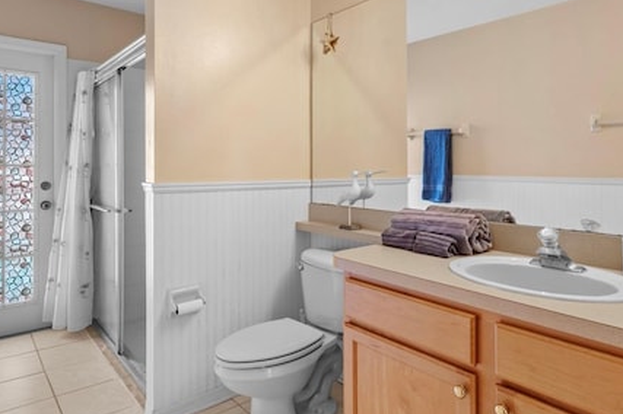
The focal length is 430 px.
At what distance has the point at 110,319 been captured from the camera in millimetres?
2878

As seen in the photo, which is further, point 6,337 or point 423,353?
point 6,337

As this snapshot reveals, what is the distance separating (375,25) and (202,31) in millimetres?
867

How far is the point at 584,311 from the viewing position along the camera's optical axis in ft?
3.32

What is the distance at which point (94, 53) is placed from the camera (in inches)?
125

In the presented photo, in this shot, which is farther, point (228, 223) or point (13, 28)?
point (13, 28)

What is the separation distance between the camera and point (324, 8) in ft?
7.77

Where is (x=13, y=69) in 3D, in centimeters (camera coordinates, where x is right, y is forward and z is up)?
(-205, 289, 95)

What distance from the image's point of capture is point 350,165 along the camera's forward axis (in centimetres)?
231

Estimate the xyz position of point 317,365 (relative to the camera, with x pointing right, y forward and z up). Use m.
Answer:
(0.03, 2.10, -0.74)

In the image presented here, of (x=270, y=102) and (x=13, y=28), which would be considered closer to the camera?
(x=270, y=102)

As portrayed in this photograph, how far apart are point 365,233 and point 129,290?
5.36ft

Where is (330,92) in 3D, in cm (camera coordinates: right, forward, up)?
(11, 239, 65)

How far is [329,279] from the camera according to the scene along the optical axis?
6.96 feet

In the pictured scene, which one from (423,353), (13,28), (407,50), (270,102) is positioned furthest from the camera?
(13,28)

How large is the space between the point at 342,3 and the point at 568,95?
130 centimetres

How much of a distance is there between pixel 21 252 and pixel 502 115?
126 inches

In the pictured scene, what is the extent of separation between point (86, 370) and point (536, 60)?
275 centimetres

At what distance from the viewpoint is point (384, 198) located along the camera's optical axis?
2.12 metres

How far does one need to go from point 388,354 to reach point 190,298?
3.50 feet

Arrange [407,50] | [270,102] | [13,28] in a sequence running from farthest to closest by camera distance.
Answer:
[13,28] → [270,102] → [407,50]

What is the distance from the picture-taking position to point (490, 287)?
3.92 feet

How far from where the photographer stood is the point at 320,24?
7.85ft
